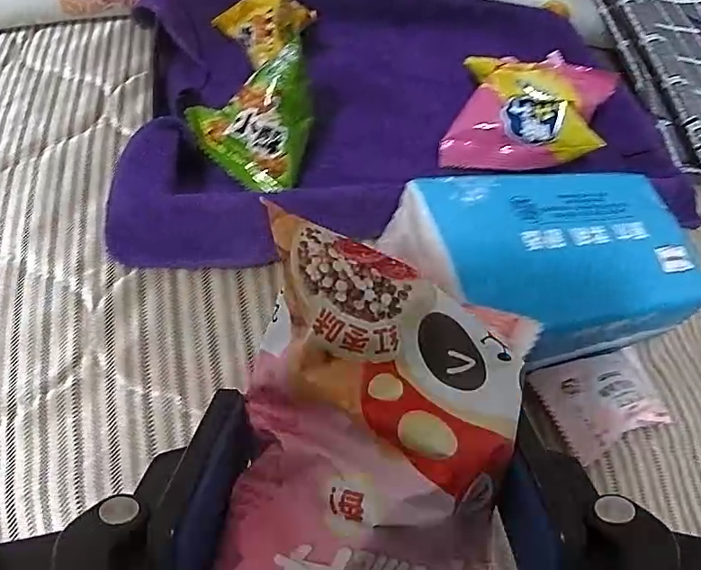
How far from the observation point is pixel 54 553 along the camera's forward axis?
0.063m

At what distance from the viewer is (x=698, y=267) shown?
25.2 centimetres

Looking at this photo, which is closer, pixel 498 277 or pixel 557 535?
pixel 557 535

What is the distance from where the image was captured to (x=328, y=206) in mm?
253

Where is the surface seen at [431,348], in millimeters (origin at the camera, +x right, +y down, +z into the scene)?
(15, 11, 99)

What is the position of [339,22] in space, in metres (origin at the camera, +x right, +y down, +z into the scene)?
(-0.009, -0.194, 0.377)

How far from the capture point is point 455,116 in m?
0.354

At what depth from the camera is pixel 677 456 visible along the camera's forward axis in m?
0.254

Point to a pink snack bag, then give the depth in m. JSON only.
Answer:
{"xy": [375, 448], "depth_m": 0.089}

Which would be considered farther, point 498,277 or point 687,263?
point 687,263

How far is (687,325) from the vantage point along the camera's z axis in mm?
309

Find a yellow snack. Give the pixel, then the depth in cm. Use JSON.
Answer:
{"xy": [267, 25], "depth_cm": 30.1}

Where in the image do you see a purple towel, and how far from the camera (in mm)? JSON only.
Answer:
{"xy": [393, 61], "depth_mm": 374}

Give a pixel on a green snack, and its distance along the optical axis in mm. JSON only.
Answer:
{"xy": [258, 124], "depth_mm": 267}

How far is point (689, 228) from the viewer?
359mm

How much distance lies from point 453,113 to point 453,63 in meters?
0.060

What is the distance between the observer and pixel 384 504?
8.4 cm

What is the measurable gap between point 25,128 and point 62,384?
0.168 m

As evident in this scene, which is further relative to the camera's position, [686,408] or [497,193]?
[686,408]

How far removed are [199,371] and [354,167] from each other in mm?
145

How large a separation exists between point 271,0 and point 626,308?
0.253 metres

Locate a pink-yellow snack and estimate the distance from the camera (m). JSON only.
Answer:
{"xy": [519, 115], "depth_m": 0.310}
